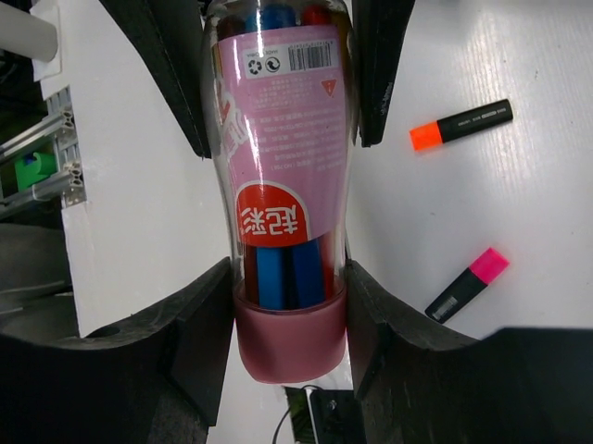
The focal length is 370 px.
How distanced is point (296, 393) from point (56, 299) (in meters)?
0.801

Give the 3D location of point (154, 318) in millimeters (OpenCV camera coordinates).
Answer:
(-35, 23, 84)

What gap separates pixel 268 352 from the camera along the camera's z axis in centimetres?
12.4

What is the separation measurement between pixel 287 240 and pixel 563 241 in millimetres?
371

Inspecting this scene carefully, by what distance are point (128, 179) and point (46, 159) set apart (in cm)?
24.5

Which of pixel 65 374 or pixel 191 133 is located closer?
pixel 65 374

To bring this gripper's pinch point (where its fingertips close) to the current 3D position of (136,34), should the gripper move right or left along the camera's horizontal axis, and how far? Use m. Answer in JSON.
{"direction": "left", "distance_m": 0.037}

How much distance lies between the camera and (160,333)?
0.073 m

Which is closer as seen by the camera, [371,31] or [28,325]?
[371,31]

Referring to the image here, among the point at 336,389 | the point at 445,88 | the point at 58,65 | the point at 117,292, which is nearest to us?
the point at 445,88

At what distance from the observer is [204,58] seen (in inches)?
4.03

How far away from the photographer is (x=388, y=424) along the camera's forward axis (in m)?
0.072

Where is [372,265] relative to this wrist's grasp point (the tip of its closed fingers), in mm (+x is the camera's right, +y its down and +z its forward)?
(91, 39, 306)

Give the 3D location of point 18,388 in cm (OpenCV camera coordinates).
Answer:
(-3.1, 1.9, 3.9)

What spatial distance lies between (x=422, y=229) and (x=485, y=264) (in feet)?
0.250

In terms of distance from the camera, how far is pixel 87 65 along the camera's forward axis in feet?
2.287

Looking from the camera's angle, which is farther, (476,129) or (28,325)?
(28,325)

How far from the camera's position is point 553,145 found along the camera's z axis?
36.7 cm

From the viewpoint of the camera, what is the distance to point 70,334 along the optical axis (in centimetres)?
111.2

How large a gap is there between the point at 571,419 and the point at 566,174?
417 mm

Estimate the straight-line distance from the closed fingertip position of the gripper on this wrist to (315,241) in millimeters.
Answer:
40

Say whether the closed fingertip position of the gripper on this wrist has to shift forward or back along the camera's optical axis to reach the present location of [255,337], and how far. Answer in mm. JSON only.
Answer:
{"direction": "back", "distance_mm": 25}

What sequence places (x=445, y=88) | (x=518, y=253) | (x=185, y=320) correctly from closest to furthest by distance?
(x=185, y=320) → (x=518, y=253) → (x=445, y=88)

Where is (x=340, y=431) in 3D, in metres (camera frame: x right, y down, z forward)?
(0.047, 0.278, 0.471)

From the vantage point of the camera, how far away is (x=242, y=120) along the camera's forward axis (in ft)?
0.318

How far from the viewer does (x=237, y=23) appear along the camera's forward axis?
0.091 metres

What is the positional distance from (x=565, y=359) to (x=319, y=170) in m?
0.078
